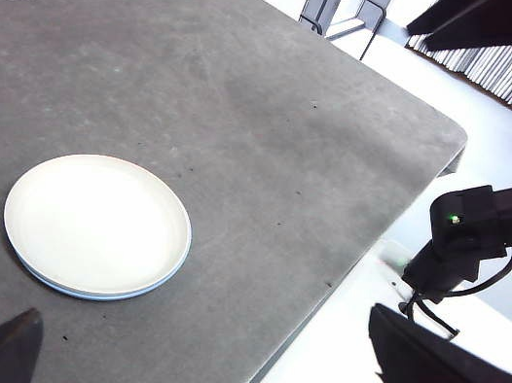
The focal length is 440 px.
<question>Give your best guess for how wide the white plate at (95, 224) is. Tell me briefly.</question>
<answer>Just about 21.0 cm.</answer>
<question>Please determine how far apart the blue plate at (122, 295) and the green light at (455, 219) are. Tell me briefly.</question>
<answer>About 38.7 cm apart.</answer>
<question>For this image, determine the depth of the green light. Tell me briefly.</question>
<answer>Somewhere near 51.2 cm.</answer>
